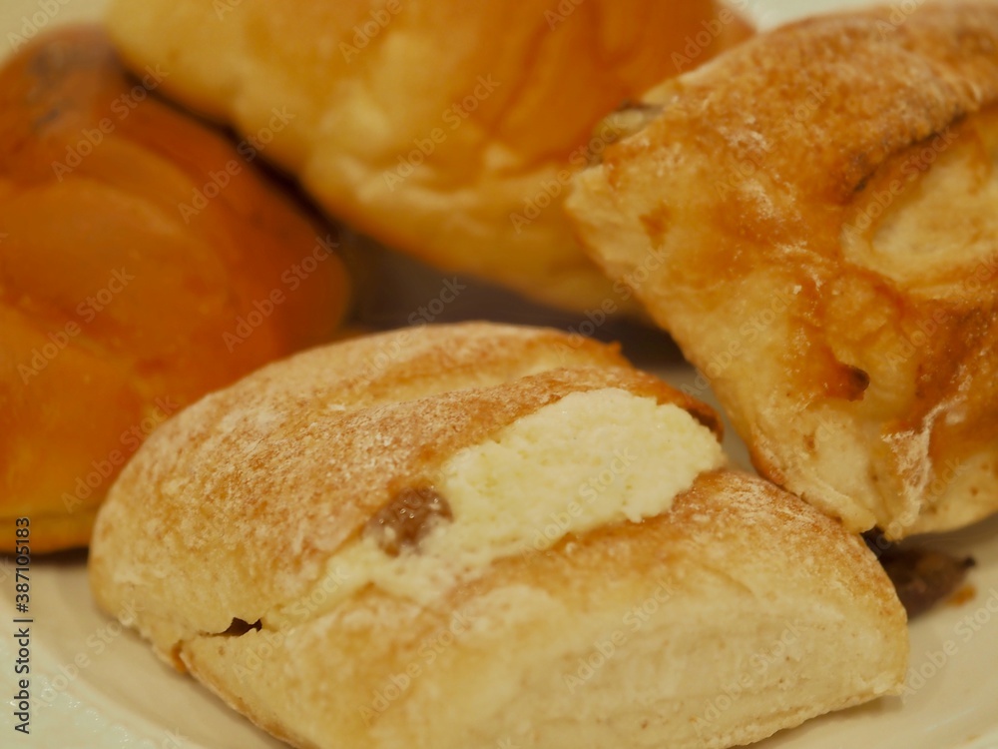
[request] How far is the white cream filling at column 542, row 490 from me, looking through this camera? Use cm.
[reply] roughly 14.3 centimetres
